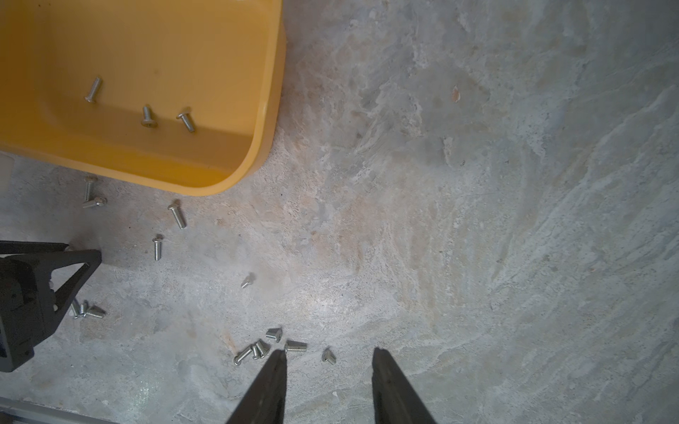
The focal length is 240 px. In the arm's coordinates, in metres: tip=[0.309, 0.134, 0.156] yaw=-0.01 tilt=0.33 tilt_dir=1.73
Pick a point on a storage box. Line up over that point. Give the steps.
Storage box: pixel (273, 92)
Going straight down, the gripper lands at: (339, 256)
Gap right in the picture ≈ -0.047 m
Gap up in the picture ≈ 0.126 m
Picture right, in the arm's axes = (cos(yaw), sin(yaw)) = (cos(-0.01), sin(-0.01)) = (1.000, -0.010)
Picture up, in the arm's axes = (-sin(yaw), cos(yaw)) = (0.010, 1.000)
Move = gap right × picture right + gap up × picture up = -0.047 × (1.000, -0.010) + 0.126 × (0.010, 1.000) = (-0.046, 0.126) m
New position = tip + move = (0.309, 0.134) + (-0.046, 0.126) = (0.263, 0.260) m
Distance to move = √((-0.046)² + 0.126²) = 0.134 m
Lined up already (within 0.02 m)? 0.134 ≥ 0.02, so no
